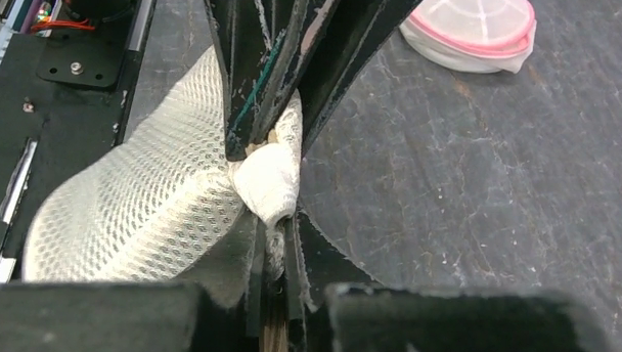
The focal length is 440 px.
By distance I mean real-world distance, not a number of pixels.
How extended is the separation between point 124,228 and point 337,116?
299mm

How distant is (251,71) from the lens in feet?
0.44

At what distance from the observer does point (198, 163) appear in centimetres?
15.3

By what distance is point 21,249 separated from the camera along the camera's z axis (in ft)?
1.05

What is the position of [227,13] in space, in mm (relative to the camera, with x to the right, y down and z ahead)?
(-28, -54, 143)

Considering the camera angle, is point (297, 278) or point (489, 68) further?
point (489, 68)

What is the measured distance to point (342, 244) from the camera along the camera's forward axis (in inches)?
14.96

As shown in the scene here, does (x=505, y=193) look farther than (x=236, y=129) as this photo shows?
Yes

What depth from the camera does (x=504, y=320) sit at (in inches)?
1.33

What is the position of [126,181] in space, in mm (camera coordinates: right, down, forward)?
(-76, 2, 176)

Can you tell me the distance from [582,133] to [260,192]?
19.00 inches

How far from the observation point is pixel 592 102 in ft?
1.69

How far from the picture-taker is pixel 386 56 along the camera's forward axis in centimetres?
47.8

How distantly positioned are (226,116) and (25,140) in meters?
0.29

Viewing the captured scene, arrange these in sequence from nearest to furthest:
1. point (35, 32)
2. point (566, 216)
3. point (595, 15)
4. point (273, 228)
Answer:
point (273, 228) → point (35, 32) → point (566, 216) → point (595, 15)

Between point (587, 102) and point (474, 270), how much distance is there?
26.5cm

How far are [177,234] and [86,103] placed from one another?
289 millimetres

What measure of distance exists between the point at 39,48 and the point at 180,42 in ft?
0.42

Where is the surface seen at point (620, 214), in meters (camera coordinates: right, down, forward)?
(0.304, 0.037, 0.457)

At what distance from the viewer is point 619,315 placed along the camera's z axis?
41.1cm

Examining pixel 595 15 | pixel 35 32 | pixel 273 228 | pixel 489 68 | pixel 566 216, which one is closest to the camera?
pixel 273 228

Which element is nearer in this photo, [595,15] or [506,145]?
[506,145]

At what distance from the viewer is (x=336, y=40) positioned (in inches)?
5.39
